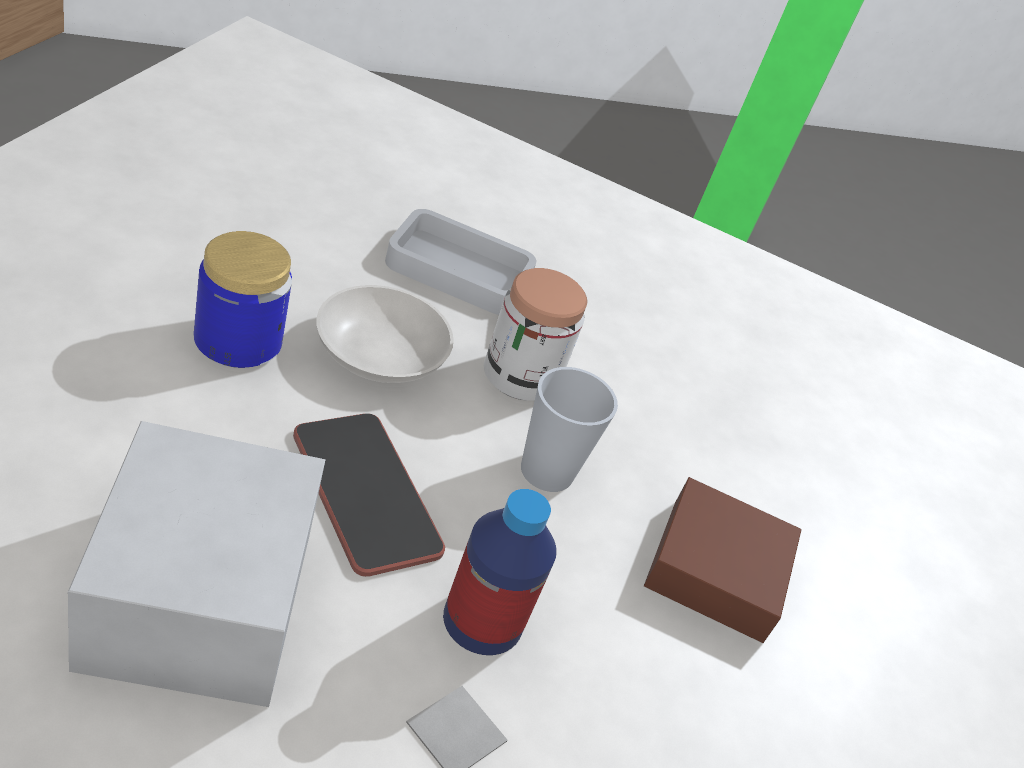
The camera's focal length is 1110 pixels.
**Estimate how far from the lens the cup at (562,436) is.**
roughly 88.3 centimetres

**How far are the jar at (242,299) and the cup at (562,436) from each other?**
roughly 28.0 centimetres

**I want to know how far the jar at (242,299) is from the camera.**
roughly 89.4 centimetres

